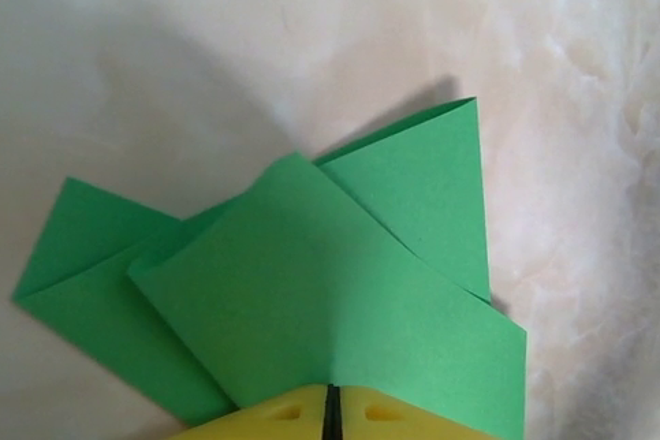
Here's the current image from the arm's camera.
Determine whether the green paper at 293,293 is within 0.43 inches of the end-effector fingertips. no
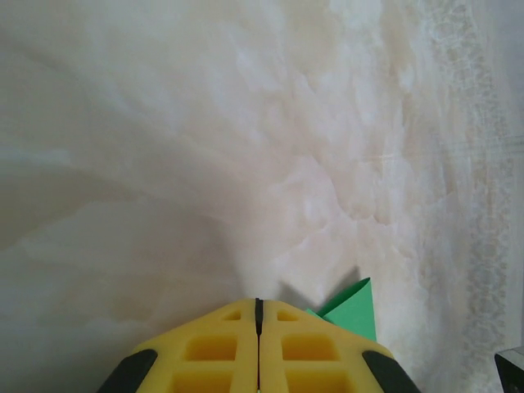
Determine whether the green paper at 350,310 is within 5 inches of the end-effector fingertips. yes
